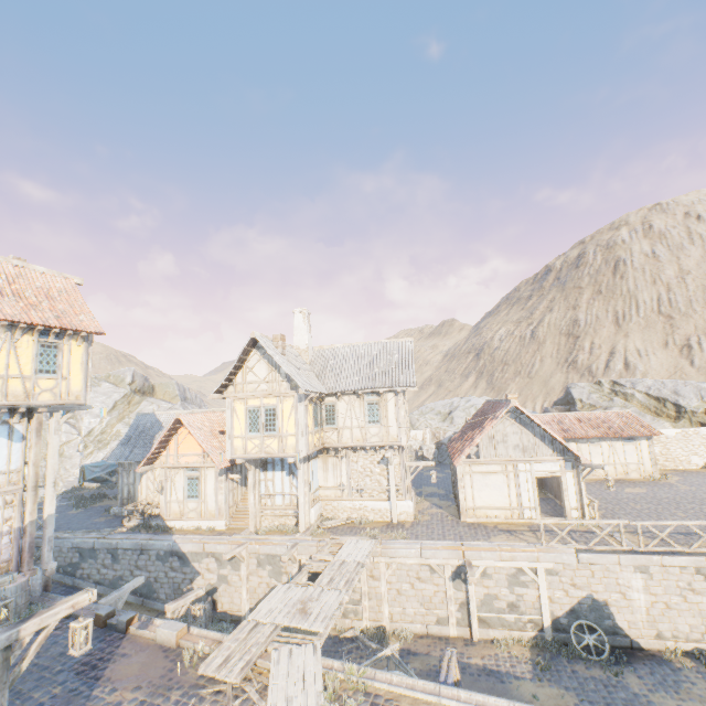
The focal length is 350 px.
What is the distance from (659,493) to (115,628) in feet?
89.9

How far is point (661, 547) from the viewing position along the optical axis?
13578 millimetres

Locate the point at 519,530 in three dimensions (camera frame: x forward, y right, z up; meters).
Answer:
(16.64, 7.83, -8.35)

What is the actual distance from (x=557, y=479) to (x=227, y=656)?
18571mm

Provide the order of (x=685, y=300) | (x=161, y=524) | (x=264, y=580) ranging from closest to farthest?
1. (x=264, y=580)
2. (x=161, y=524)
3. (x=685, y=300)

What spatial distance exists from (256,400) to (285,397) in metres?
1.53

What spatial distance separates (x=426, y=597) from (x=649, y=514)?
12256mm

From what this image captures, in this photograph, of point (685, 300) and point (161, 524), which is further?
point (685, 300)

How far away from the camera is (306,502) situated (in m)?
18.1

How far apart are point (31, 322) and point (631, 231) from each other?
102110mm

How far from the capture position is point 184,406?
4466 centimetres

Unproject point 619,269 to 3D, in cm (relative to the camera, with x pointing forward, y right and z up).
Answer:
(7000, 5283, 1652)

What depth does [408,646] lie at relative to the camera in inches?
549

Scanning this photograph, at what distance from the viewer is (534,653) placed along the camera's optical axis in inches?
520

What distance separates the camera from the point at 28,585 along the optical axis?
11.9 m

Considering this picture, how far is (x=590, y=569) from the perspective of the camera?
45.4ft

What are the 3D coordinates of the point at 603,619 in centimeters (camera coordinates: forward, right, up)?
(1354, 963, -1022)

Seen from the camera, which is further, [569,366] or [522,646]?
[569,366]

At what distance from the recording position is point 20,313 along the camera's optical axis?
12898mm

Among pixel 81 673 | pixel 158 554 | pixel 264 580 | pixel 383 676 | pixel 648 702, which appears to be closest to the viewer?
pixel 383 676

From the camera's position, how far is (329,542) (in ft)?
52.5

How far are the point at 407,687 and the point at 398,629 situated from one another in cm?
794

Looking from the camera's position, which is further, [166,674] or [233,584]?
[233,584]
